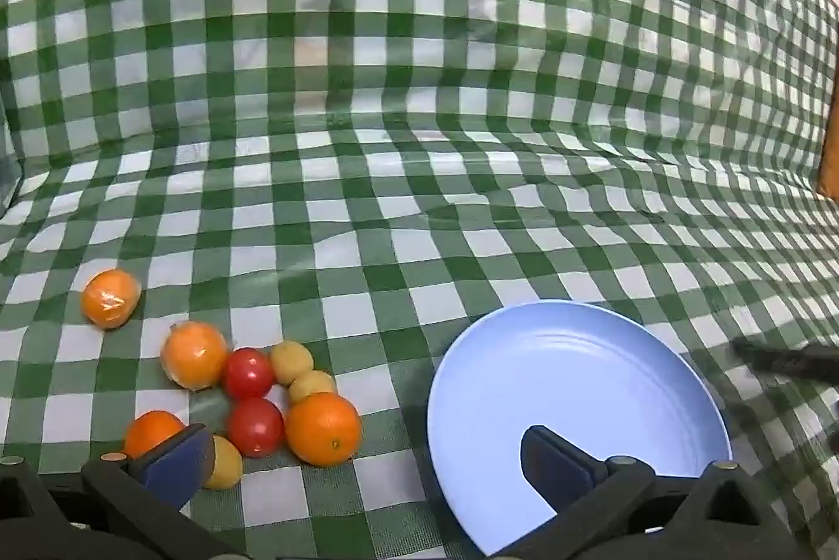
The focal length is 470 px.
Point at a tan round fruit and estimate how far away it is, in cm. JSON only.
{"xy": [289, 360], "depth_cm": 26.1}
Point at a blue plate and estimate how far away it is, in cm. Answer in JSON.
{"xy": [582, 371], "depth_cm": 28.0}
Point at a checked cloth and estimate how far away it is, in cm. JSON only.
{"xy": [350, 124], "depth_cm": 46.2}
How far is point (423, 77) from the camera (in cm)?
45.1
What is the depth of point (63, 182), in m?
0.381
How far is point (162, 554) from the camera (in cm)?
6.0
